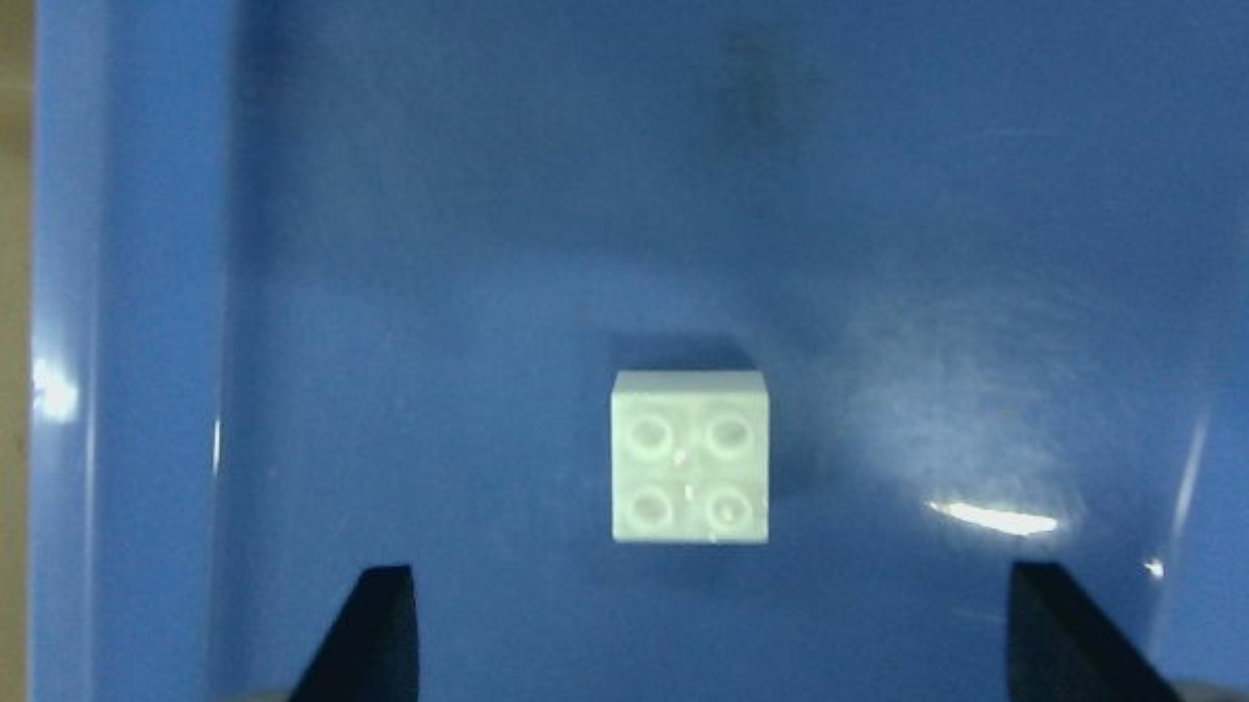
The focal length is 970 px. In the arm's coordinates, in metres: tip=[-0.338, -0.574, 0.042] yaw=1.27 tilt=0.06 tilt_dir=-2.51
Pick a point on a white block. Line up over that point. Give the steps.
White block: at (688, 429)
Spot straight below the gripper: (712, 502)
Error right in the image: about -0.004 m
Error up in the image: about 0.016 m
Image right, in the arm's axes = (cos(yaw), sin(yaw)) = (cos(1.27), sin(1.27)) = (0.296, 0.955)
Image up, in the arm's axes = (-sin(yaw), cos(yaw)) = (-0.955, 0.296)
Move = error right * image right + error up * image up = -0.004 * (0.296, 0.955) + 0.016 * (-0.955, 0.296) = (-0.016, 0.001) m
New position = tip + move = (-0.338, -0.574) + (-0.016, 0.001) = (-0.354, -0.573) m
Distance to move = sqrt((-0.016)^2 + 0.001^2) = 0.016 m
Lined up before the move (within 0.02 m)? 0.016 < 0.02, so yes
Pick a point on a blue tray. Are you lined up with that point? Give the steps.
Blue tray: at (521, 63)
Spot straight below the gripper: (712, 502)
Error right in the image: about -0.038 m
Error up in the image: about 0.090 m
Image right, in the arm's axes = (cos(yaw), sin(yaw)) = (cos(1.27), sin(1.27)) = (0.296, 0.955)
Image up, in the arm's axes = (-sin(yaw), cos(yaw)) = (-0.955, 0.296)
Move = error right * image right + error up * image up = -0.038 * (0.296, 0.955) + 0.090 * (-0.955, 0.296) = (-0.097, -0.010) m
New position = tip + move = (-0.338, -0.574) + (-0.097, -0.010) = (-0.435, -0.584) m
Distance to move = sqrt((-0.097)^2 + (-0.010)^2) = 0.098 m
Lined up (within 0.02 m)? 0.098 >= 0.02, so no
